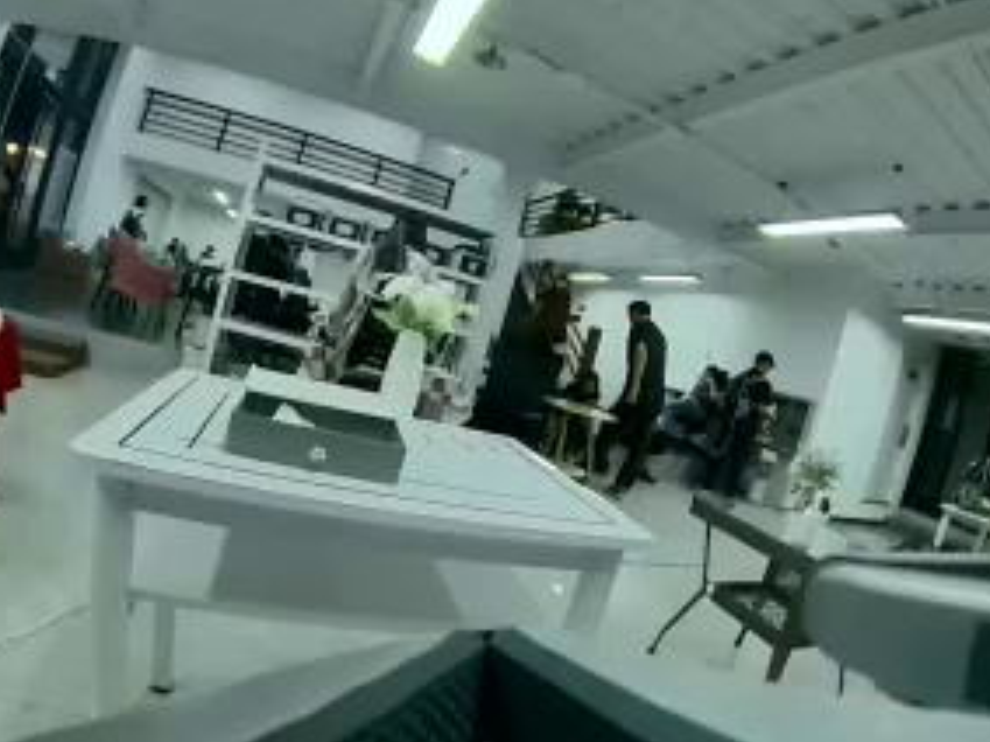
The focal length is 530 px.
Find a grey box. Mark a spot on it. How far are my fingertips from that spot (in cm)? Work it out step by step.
Where the fingertips would meet: pixel (500, 601), depth ≈ 11.0 cm
Grey box: pixel (358, 446), depth ≈ 66.9 cm
Forward = object depth - fingertip depth = 66.9 - 11.0 = 55.9 cm
Right of the fingertips ≈ -14.5 cm
Down from the fingertips ≈ 5.9 cm
Straight-line distance = √(forward² + right² + down²) = √(55.9² + (-14.5)² + 5.9²) = 58.1 cm
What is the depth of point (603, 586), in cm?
75.5
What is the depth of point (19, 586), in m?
1.158
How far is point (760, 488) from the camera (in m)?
4.813
